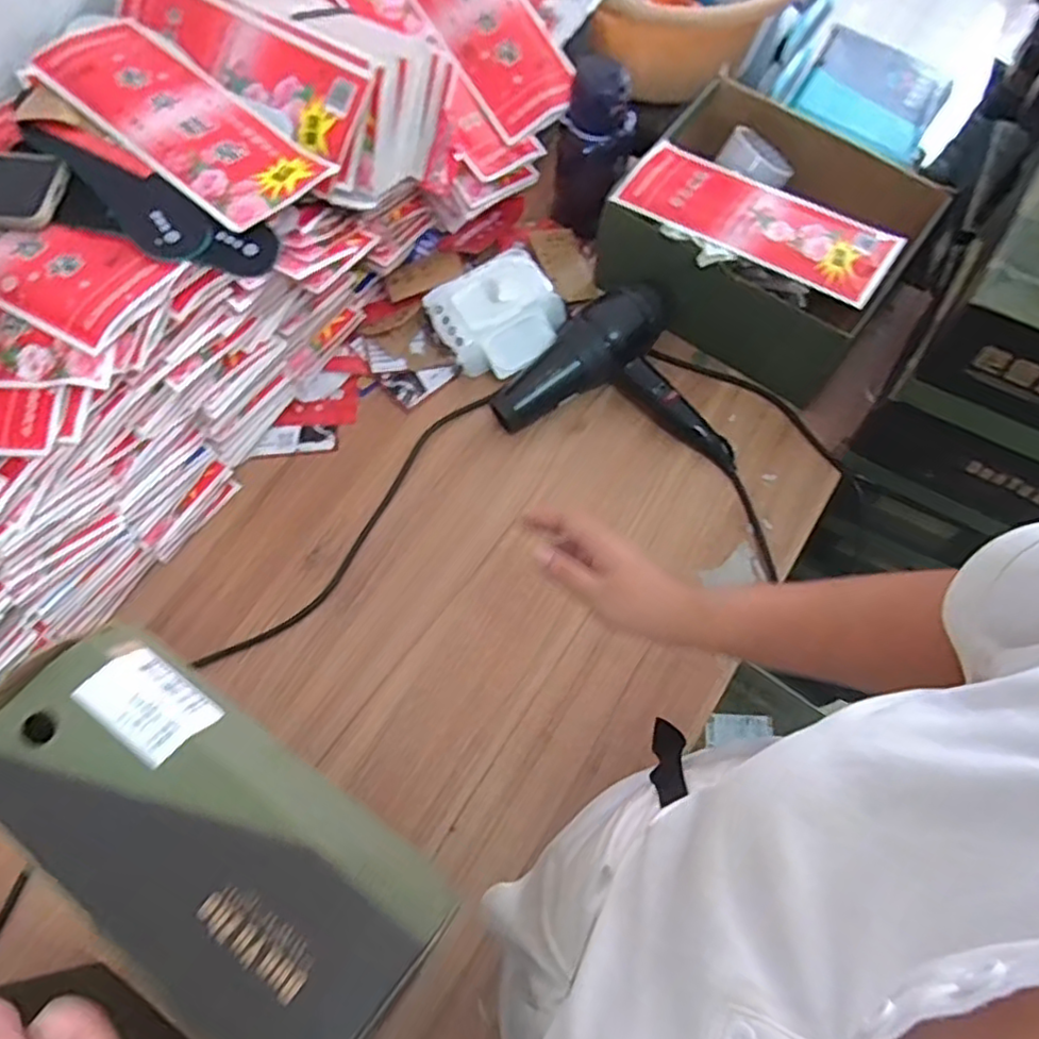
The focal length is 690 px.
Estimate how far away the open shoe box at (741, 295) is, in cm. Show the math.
Edges: (624, 176), (863, 328)
True span: about 34.2 cm
Apparent span = sqrt((863 - 624)^2 + (328 - 176)^2) = 283 px
Distance = focal length * true span / apparent span = 690 * 34.2 / 283 = 83.4 cm
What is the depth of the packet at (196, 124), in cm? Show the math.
Edges: (62, 33), (293, 203)
True span: about 27.1 cm
Apparent span = sqrt((293 - 62)^2 + (203 - 33)^2) = 287 px
Distance = focal length * true span / apparent span = 690 * 27.1 / 287 = 65.2 cm
